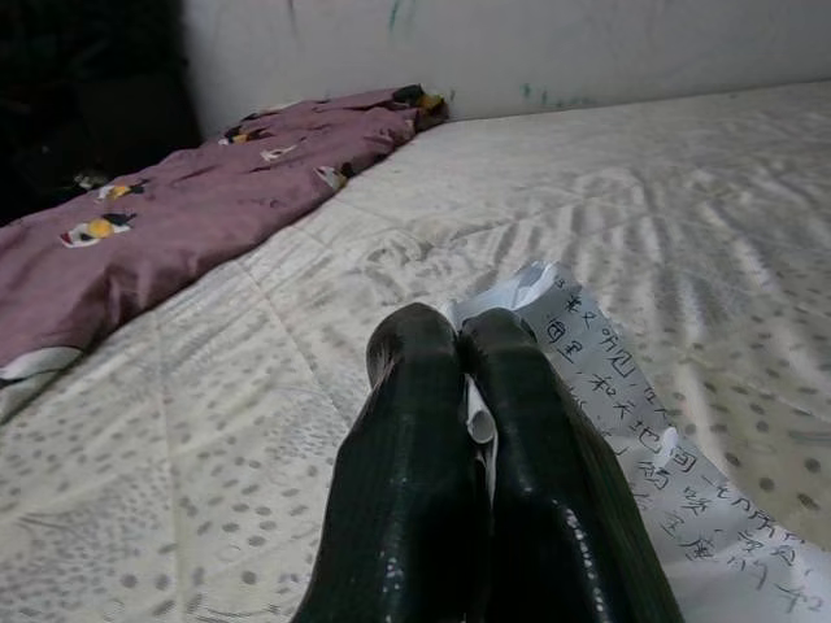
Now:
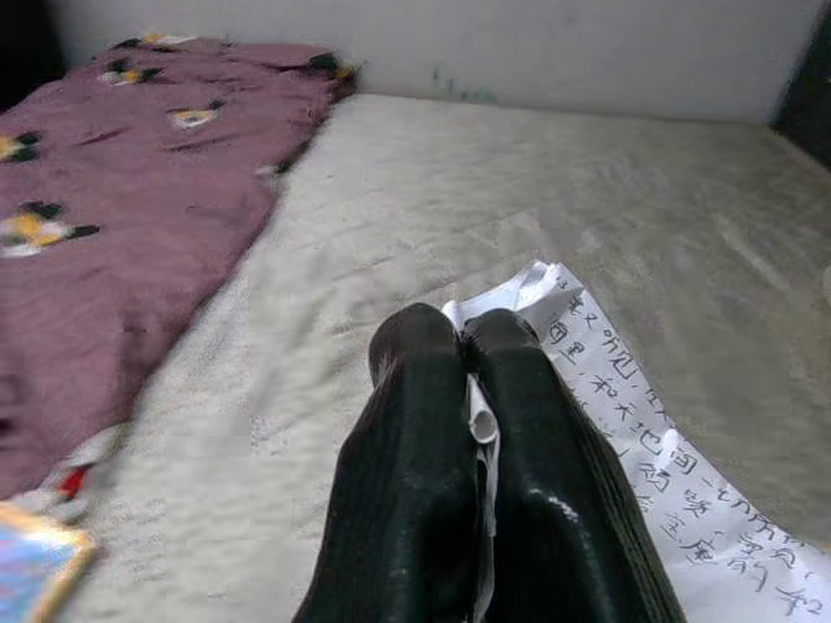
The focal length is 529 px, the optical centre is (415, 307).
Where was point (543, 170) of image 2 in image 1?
[640, 138]
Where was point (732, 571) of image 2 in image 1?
moved
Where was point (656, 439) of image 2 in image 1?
moved
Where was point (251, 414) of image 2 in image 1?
[209, 344]
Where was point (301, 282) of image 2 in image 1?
[323, 243]
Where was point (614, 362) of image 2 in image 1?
moved
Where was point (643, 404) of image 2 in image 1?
moved
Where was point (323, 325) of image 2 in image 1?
[329, 271]
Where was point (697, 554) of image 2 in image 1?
moved
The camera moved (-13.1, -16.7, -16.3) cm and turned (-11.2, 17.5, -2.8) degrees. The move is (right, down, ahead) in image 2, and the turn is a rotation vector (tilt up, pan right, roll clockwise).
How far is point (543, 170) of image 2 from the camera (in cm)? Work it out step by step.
Same point in image 1: (640, 138)
Lens distortion: small
With the camera's turn undone = (640, 138) rotated by (11.2, -17.5, 2.8) degrees = (487, 42)
Shift in y = 42 - 170 = -128 px
Pixels from centre = 42 - 307 = -265 px
Depth = (focal length · move down - pixels from centre · move ahead) / shift = (529 · (-16.7) - (-265) · (-16.3)) / (-128) = (-8834.3 - 4319.5) / (-128) = -13153.8 / (-128) = 102.8 cm
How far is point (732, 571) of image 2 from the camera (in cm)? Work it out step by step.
Same point in image 1: it moved, so can't triangulate
Depth ≈ 10.2 cm
